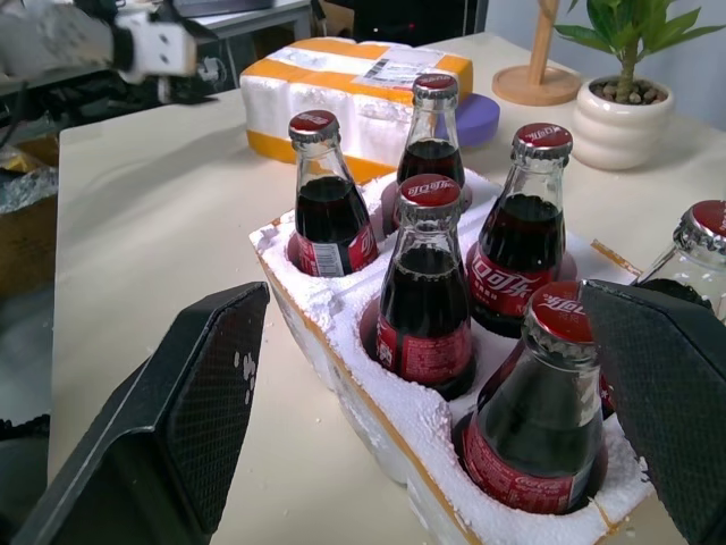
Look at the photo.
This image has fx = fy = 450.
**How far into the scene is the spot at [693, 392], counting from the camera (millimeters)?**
66 millimeters

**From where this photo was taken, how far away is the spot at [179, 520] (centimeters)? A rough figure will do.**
6 centimeters

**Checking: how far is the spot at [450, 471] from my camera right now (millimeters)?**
181 millimeters

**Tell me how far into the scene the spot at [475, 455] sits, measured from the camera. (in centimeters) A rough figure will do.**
18 centimeters

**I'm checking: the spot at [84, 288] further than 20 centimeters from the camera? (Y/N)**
Y

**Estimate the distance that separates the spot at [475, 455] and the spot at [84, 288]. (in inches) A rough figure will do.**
16 inches

